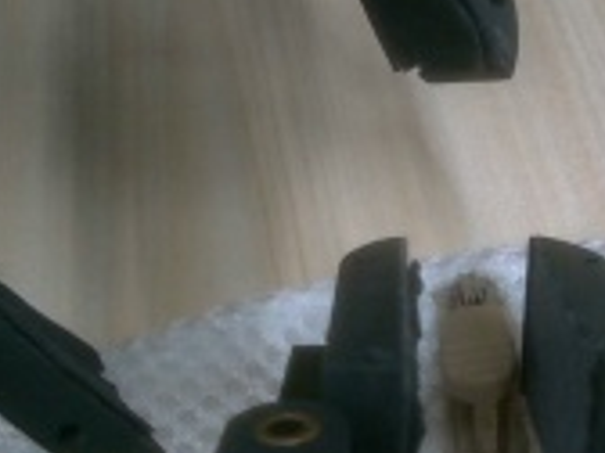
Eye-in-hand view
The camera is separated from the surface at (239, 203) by 14.3 cm.
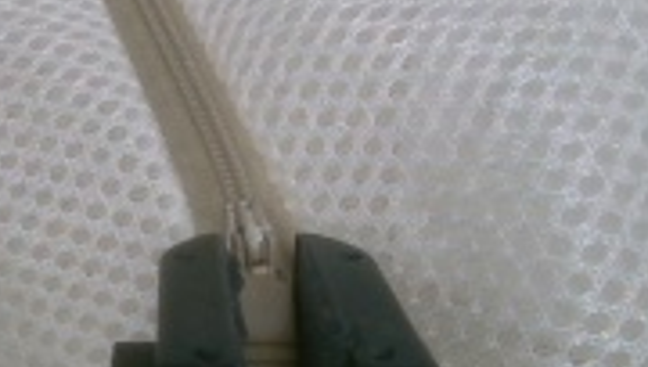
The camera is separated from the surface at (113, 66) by 11.5 cm.
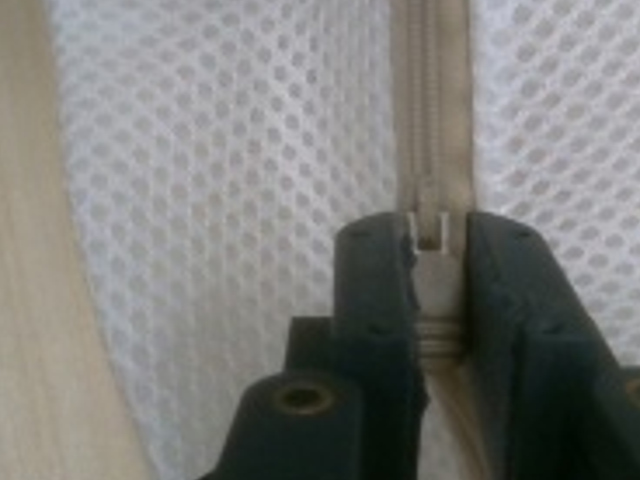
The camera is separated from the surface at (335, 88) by 13.1 cm.
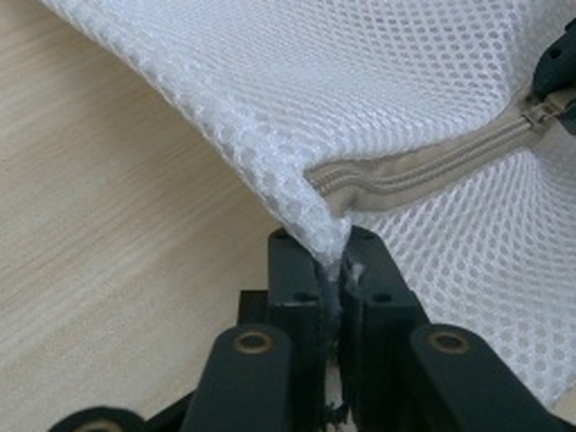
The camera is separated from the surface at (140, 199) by 14.6 cm.
